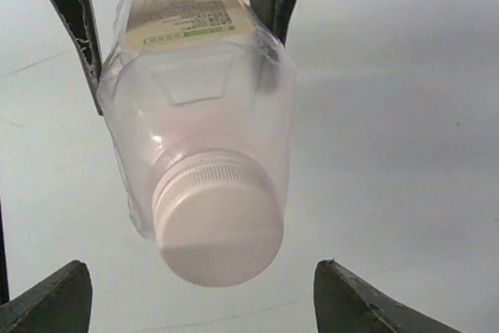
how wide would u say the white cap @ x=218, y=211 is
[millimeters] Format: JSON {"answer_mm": 38}
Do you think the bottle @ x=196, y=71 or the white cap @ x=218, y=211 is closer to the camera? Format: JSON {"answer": "white cap"}
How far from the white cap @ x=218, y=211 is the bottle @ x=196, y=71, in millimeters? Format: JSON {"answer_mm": 57}
